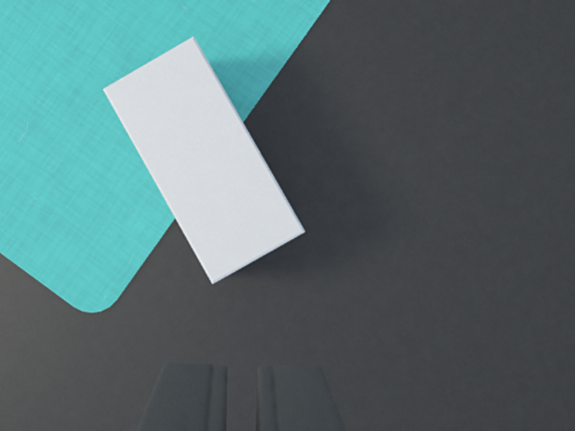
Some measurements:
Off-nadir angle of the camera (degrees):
2
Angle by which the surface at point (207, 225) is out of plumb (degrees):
90
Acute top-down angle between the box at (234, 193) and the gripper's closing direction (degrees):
59
